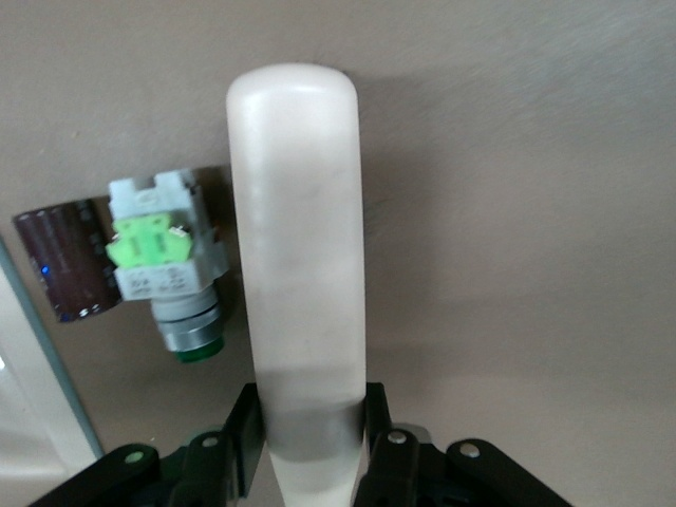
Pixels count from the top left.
The spot at x=484, y=86 and the spot at x=266, y=244 differ in depth, and the closer of them is the spot at x=266, y=244.
For the spot at x=71, y=141 versus the spot at x=583, y=49, closer to the camera is the spot at x=583, y=49.
Depth comparison of the spot at x=139, y=479 and the spot at x=82, y=221: the farther is the spot at x=82, y=221.
